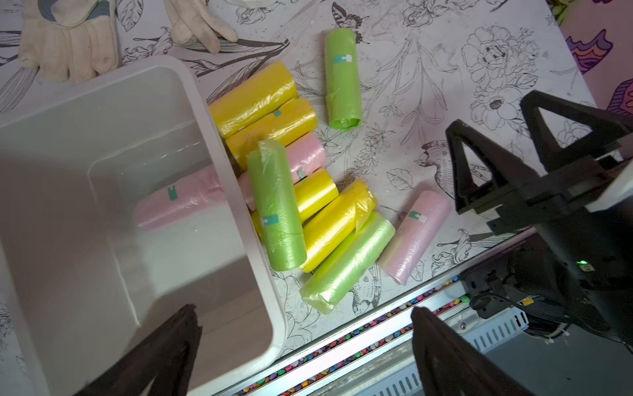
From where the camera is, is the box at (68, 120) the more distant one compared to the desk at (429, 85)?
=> No
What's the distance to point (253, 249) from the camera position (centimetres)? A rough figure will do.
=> 20 centimetres
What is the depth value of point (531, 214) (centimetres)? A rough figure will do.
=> 17 centimetres
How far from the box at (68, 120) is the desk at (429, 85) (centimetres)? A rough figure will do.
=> 48 centimetres
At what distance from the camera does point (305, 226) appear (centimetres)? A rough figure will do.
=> 32 centimetres
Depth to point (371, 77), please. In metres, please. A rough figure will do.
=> 0.37 metres
